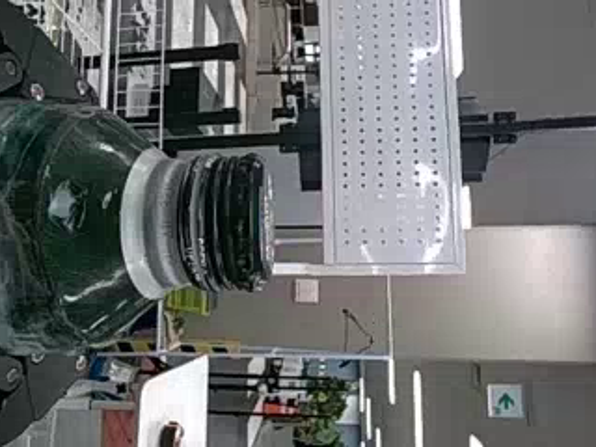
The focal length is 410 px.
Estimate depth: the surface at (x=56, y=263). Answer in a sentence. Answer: The depth of the surface at (x=56, y=263) is 0.089 m.
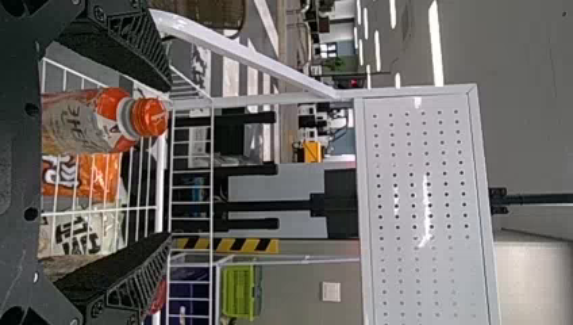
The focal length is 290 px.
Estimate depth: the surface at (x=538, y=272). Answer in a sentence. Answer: The depth of the surface at (x=538, y=272) is 1.808 m.
